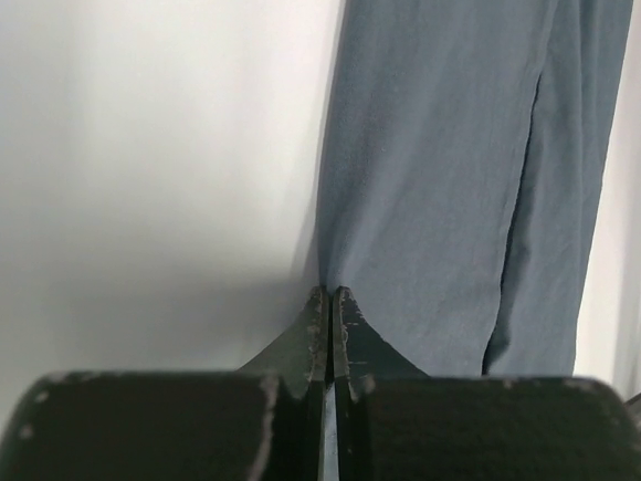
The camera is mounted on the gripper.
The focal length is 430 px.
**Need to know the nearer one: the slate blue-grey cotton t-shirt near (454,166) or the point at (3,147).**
The point at (3,147), by the look of it.

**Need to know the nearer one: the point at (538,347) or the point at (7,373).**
The point at (7,373), by the look of it.

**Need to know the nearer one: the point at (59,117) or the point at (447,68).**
The point at (59,117), by the look of it.

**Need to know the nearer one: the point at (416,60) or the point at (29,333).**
The point at (29,333), by the look of it.

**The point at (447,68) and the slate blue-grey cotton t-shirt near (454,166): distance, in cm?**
About 4.2 cm, straight-line.

